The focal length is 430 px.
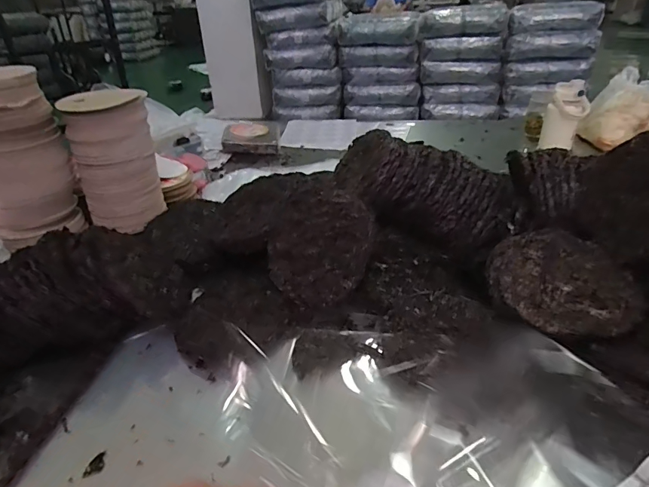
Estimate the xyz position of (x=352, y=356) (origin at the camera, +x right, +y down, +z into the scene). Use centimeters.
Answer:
(4.3, 17.5, 65.7)

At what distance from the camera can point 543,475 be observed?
20.65 inches

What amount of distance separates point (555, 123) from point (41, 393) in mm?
1481

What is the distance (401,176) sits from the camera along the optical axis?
78.7 cm

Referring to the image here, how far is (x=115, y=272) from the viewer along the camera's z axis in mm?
681

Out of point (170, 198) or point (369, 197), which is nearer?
point (369, 197)

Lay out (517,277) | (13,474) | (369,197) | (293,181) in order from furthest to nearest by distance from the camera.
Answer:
(293,181) > (369,197) > (517,277) > (13,474)

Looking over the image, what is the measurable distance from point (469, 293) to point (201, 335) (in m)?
0.478

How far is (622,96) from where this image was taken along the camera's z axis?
1367 mm

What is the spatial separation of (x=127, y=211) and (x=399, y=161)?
23.20 inches

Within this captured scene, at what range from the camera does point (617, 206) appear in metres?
0.679

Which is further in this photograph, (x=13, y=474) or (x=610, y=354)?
(x=610, y=354)

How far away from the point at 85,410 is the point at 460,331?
0.565 meters

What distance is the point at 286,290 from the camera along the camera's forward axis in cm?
75.4

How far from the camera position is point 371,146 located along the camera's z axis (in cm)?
85.4

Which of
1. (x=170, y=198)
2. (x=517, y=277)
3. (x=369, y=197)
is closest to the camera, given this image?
(x=517, y=277)

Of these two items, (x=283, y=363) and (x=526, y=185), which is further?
(x=526, y=185)

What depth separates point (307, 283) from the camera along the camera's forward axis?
74.2 centimetres

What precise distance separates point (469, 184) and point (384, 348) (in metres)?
0.348

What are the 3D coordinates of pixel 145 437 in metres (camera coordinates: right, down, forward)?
(-0.233, 0.254, 0.556)

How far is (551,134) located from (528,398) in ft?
3.474

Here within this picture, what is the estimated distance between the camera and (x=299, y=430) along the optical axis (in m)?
0.567

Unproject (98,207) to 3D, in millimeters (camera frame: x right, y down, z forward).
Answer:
(-479, -76, 902)
